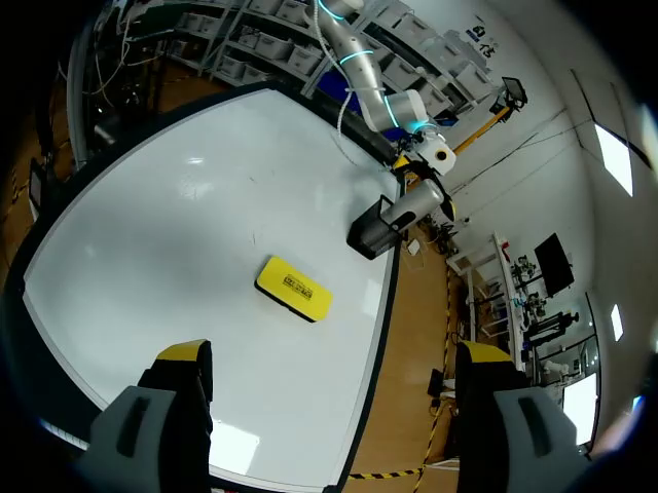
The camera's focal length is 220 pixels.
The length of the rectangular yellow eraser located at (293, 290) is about 10.6 centimetres.
